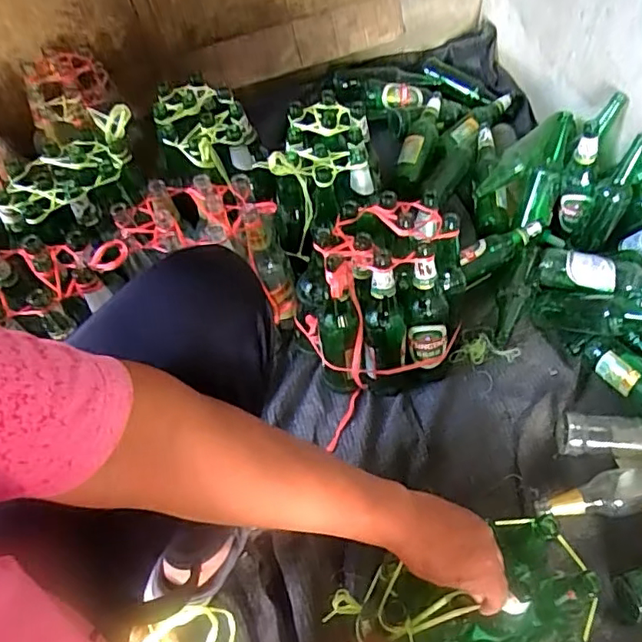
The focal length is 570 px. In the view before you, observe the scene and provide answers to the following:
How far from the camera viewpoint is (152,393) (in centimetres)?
38.3

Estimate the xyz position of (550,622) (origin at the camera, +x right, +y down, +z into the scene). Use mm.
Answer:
(263, 345, 612)

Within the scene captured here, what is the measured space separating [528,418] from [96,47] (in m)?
1.15

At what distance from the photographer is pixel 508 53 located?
1400 mm

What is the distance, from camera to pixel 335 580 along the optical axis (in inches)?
30.74

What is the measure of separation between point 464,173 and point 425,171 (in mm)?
84

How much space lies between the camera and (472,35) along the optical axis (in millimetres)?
1446

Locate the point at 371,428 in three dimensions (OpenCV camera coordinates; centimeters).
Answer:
(8.2, 17.3, 90.0)

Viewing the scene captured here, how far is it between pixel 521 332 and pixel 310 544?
0.52 m

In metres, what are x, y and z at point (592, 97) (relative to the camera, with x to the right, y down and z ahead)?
(0.539, -0.440, 1.126)

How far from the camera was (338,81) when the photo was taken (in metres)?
1.41

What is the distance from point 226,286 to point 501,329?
63.5 cm

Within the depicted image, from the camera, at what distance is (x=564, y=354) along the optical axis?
3.190 feet

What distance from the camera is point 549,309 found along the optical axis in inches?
39.81

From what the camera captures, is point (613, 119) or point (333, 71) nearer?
point (613, 119)

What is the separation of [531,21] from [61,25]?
1007mm

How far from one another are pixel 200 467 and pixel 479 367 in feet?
2.22

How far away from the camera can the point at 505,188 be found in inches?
45.05

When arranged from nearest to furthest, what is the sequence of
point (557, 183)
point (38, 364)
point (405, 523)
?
point (38, 364) < point (405, 523) < point (557, 183)

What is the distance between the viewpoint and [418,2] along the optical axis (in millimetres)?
1411

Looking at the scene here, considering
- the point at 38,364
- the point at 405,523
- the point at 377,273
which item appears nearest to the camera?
the point at 38,364

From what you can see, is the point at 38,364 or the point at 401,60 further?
the point at 401,60

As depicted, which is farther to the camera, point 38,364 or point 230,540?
point 230,540
